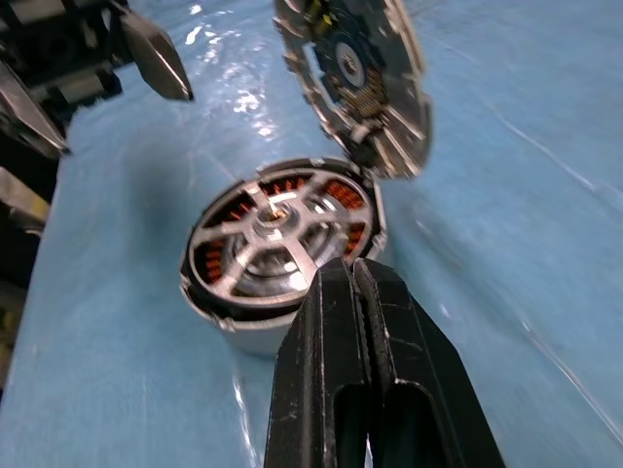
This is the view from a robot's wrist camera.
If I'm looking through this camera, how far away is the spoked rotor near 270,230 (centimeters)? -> About 16 cm.
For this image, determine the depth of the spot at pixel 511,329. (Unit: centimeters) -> About 14 cm.
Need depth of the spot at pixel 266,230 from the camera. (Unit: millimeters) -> About 159 mm.
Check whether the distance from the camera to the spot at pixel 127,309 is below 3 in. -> No.
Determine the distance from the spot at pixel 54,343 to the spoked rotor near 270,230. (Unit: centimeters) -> About 14 cm.
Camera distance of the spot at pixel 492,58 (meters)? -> About 0.24 m.
